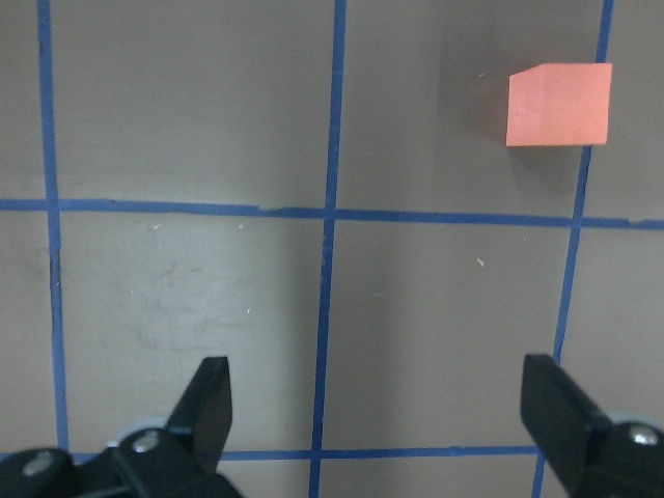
Give me the range from the camera to the surface at (x=250, y=328). Measure in millimeters. Number only. 454
Tell me the distance from the viewpoint to the surface at (x=551, y=21). Measure in millimeters. Number only. 432
What is the true 3D distance from the surface at (x=527, y=177) to the surface at (x=309, y=288)? Measure in millimeters. Number only. 230
Please verify whether the lens is less than 280 millimetres from the surface at (x=609, y=356). True or false? False.
Please report the distance between the lens and the surface at (x=309, y=288). Measure in millimeters. Number only. 453
From where this photo was taken, how far away is the surface at (x=527, y=177)? Measure in millimeters. Number only. 456
Tell me the distance between the camera and the surface at (x=631, y=90). Measure in millimeters. Number only. 452
please estimate depth for the surface at (x=183, y=190)
Measure in millimeters. Number only. 424
